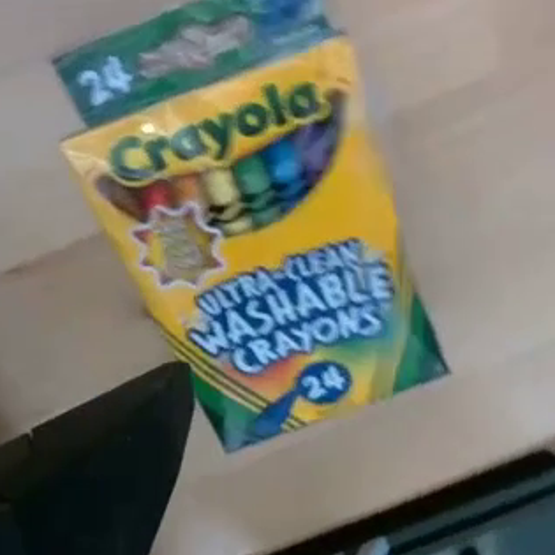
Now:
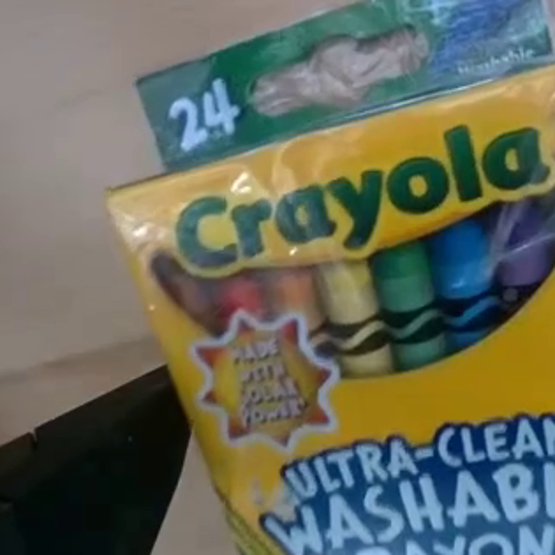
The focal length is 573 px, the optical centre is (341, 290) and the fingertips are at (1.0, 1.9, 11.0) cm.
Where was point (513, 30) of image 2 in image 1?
[301, 15]
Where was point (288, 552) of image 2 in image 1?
[207, 351]
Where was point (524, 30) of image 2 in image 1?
[308, 15]
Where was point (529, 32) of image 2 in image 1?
[311, 16]
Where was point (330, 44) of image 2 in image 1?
[187, 27]
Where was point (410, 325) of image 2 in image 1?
[259, 201]
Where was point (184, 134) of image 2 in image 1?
[93, 95]
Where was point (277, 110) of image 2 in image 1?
[158, 74]
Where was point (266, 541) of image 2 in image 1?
[192, 347]
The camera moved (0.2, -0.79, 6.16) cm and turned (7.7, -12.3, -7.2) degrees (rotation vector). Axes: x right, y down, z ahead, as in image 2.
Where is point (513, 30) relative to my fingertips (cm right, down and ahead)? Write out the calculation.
Same point in image 1: (301, 15)
Lens distortion: small
Without the rotation = (301, 15) rotated by (-7.7, 12.3, 7.2) degrees = (452, 106)
Disparity in y = 106 − 30 = 76 px
Pixels from centre = 106 − 290 = -184 px
Depth = (focal length × move down − pixels from centre × move ahead) / disparity = (573 × (-0.79) − (-184) × 6.16) / 76 = (-452.67 − (-1133.44)) / 76 = 680.77 / 76 = 9.0 cm
Right of the camera = (x − centre x) × depth / focal length = (513 − 341) × 9.0 / 573 = 2.7 cm
Down from the camera = (y − centre y) × depth / focal length = (30 − 290) × 9.0 / 573 = -4.1 cm
From the fingertips = (right, down, depth) − fingertips = (2.7, -4.1, 9.0) − (1.0, 1.9, 11.0) = (1.7, -6.0, -2.0) cm
Is that point where the fingertips would close? no
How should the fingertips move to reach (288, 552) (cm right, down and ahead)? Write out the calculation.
Same point in image 1: (207, 351)
Lens distortion: small
Without the rotation = (207, 351) rotated by (-7.7, 12.3, 7.2) degrees = (319, 418)
Disparity in y = 418 − 552 = -134 px
Pixels from centre = 418 − 290 = 128 px
Depth = (focal length × move down − pixels from centre × move ahead) / disparity = (573 × (-0.79) − 128 × 6.16) / (-134) = (-452.67 − 788.48) / (-134) = -1241.15 / (-134) = 9.3 cm
Right of the camera = (x − centre x) × depth / focal length = (288 − 341) × 9.3 / 573 = -0.9 cm
Down from the camera = (y − centre y) × depth / focal length = (552 − 290) × 9.3 / 573 = 4.3 cm
From the fingertips = (right, down, depth) − fingertips = (-0.9, 4.3, 9.3) − (1.0, 1.9, 11.0) = (-1.9, 2.4, -1.7) cm
Is that point where the fingertips would close? maybe
